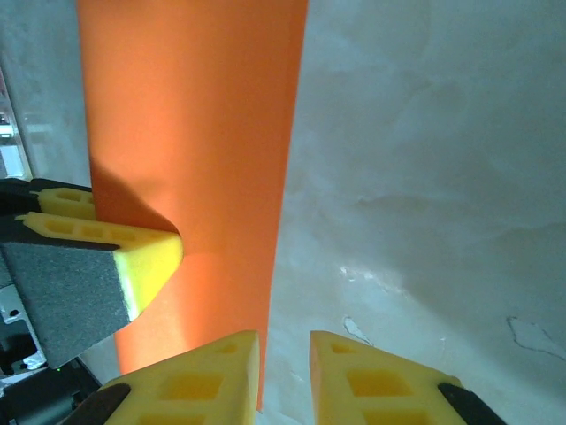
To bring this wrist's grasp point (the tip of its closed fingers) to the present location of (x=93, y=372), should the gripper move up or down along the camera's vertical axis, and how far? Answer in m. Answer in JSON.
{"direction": "down", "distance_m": 0.132}

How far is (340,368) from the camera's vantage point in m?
0.069

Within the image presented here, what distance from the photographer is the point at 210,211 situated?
0.150 meters

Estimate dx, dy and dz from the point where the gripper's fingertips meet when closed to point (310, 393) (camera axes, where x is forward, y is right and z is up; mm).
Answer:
(50, 11, -38)

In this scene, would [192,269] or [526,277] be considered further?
[192,269]

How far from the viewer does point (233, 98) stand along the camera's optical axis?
12.8 centimetres

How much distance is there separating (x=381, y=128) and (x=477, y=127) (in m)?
0.025

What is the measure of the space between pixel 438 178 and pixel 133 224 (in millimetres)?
131

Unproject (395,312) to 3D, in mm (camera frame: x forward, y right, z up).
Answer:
(108, 35, -30)

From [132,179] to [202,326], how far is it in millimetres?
78

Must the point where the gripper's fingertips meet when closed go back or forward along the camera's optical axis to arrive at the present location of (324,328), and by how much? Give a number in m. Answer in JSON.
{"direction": "forward", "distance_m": 0.037}

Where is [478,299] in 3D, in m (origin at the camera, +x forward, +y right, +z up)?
(0.091, 0.051, -0.022)

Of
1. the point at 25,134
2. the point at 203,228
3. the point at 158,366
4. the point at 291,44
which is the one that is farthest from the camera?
the point at 25,134

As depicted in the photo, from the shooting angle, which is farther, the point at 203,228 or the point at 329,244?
the point at 203,228

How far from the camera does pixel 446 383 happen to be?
0.208ft

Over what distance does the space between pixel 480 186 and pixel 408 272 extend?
3.2 centimetres

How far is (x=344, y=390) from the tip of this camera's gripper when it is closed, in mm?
33

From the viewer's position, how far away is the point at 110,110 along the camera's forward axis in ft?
0.486

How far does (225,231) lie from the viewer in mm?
150

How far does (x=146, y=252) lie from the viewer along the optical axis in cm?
14.2

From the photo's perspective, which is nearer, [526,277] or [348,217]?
[526,277]

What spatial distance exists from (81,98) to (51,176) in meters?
0.119

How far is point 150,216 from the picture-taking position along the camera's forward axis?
6.25 inches

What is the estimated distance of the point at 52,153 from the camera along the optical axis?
29.8 centimetres

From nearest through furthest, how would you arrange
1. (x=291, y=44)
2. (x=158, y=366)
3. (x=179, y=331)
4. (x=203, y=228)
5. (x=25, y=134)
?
(x=158, y=366), (x=291, y=44), (x=203, y=228), (x=179, y=331), (x=25, y=134)

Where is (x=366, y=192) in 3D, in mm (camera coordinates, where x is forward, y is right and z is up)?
(106, 25, 7)

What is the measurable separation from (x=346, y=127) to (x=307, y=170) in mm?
21
